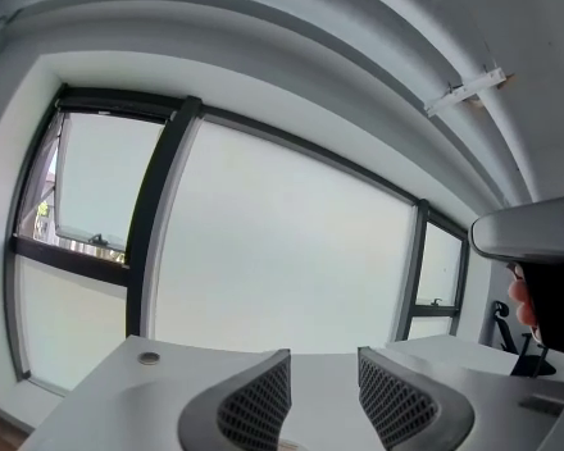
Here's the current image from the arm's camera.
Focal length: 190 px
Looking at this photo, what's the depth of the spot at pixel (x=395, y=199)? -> 1270 mm
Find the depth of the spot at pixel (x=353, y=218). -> 1155 mm
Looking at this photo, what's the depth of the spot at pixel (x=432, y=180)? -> 967 mm
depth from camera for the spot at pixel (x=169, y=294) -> 854 mm
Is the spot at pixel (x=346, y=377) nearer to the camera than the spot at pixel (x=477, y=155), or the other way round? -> the spot at pixel (x=346, y=377)
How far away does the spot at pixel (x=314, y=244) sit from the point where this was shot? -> 1068 mm
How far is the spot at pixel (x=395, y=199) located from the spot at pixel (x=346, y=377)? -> 1228 mm
